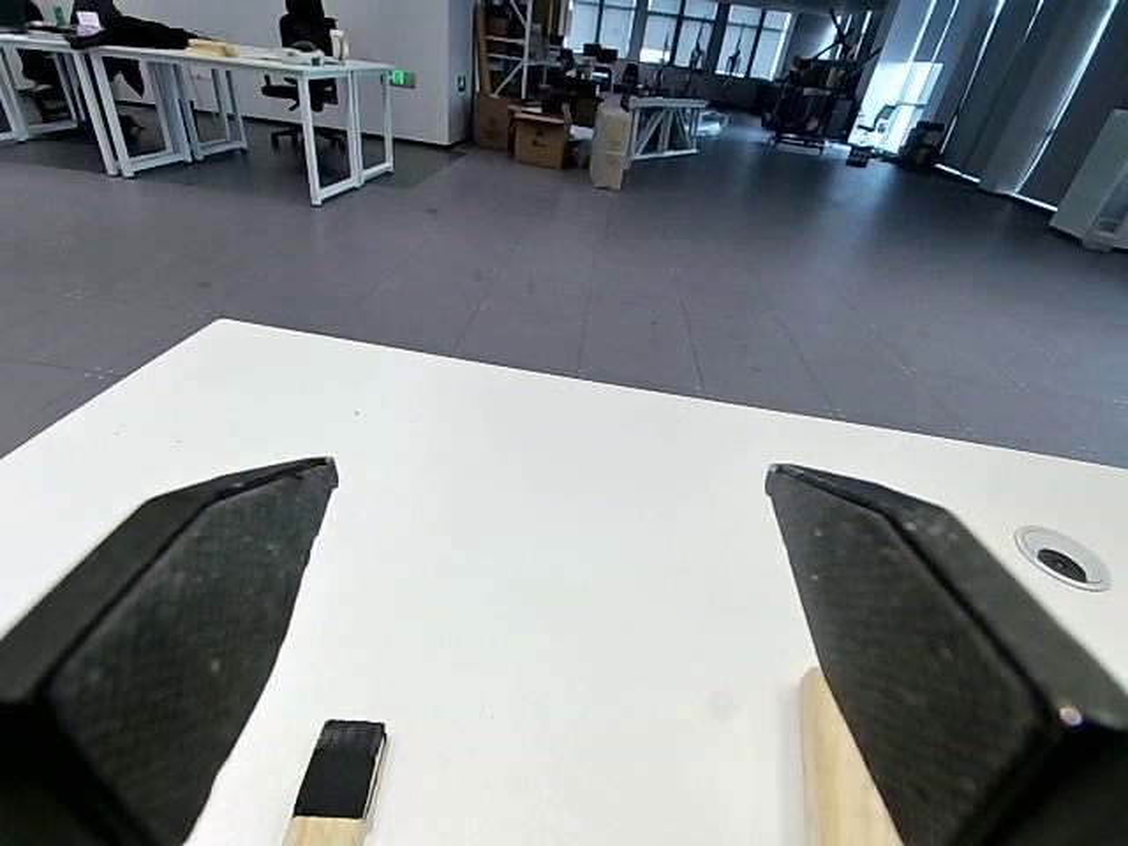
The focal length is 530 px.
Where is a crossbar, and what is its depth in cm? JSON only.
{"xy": [339, 774], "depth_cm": 20.4}
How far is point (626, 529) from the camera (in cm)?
34.0
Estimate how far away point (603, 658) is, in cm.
26.6
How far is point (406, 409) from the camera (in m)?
0.416
